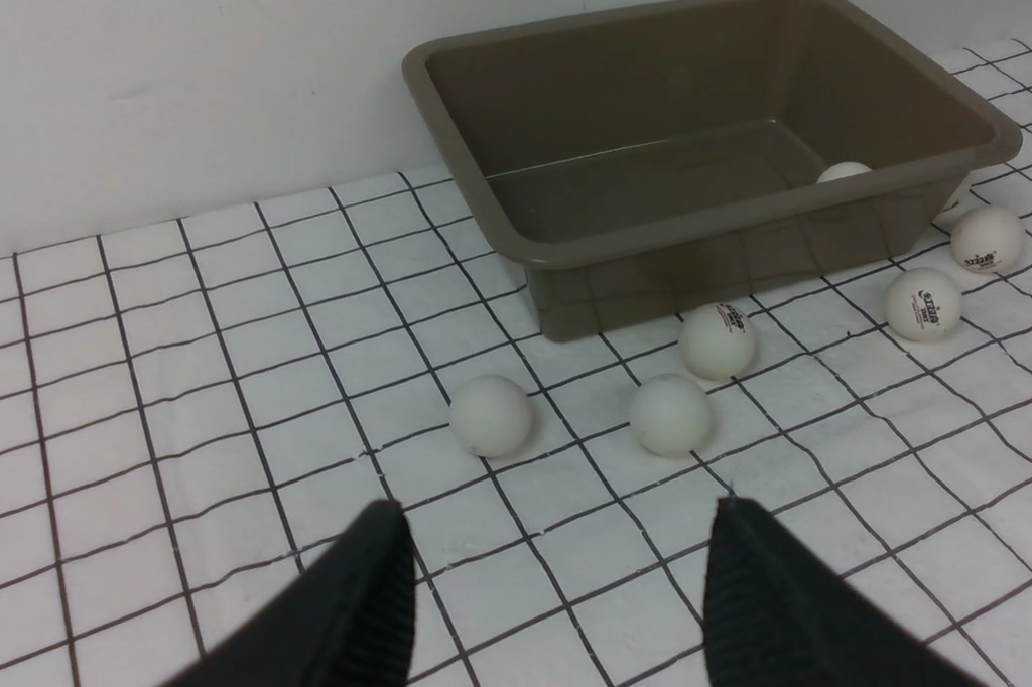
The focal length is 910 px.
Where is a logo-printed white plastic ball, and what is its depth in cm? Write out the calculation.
Position in the image: (989, 235)
Endpoints: (988, 205), (988, 272)
Size in pixels = 272 - 205 = 67 px
Actual size ≈ 3.9 cm
Depth = focal length * actual size / size in pixels = 910 * 3.9 / 67 = 53.0 cm
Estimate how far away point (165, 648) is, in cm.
37.6
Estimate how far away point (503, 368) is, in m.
0.494
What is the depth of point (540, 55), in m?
0.585
